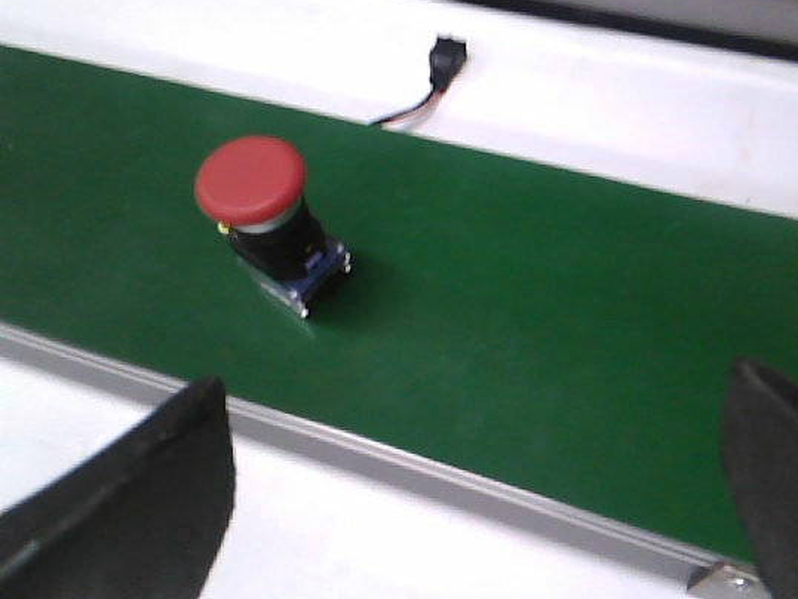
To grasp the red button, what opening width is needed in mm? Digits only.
36
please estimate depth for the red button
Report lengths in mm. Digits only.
245
